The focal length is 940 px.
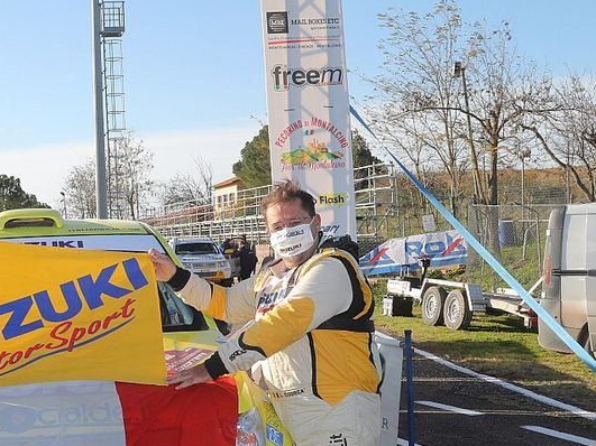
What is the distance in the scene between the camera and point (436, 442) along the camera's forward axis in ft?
26.8

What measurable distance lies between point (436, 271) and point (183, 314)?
1596 cm

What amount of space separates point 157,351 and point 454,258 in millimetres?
13938

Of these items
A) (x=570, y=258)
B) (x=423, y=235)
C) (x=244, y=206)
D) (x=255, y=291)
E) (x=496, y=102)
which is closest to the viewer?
(x=255, y=291)

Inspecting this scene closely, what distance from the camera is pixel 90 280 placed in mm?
4022

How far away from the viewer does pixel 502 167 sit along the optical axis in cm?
3025

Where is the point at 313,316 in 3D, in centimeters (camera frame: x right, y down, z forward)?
(6, 39, 387)

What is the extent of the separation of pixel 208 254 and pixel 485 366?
55.5ft

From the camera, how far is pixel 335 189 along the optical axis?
8905 millimetres

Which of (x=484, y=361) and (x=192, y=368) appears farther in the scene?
(x=484, y=361)

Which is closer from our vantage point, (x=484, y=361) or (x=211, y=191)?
(x=484, y=361)

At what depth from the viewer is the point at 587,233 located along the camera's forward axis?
11298 millimetres

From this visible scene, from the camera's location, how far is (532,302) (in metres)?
4.73

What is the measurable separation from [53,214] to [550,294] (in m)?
7.73

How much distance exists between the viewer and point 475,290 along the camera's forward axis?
51.4 ft

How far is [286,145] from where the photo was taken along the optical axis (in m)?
8.91

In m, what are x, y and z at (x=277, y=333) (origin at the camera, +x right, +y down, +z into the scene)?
(-0.08, 0.45, 3.79)

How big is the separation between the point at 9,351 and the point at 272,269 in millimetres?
1323

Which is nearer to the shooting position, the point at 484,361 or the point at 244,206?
the point at 484,361

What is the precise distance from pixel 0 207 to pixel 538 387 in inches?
2371

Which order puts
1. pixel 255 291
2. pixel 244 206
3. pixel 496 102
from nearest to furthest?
pixel 255 291 < pixel 496 102 < pixel 244 206

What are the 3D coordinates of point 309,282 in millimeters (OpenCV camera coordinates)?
(46, 254, 3953)

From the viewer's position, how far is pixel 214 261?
91.4 ft
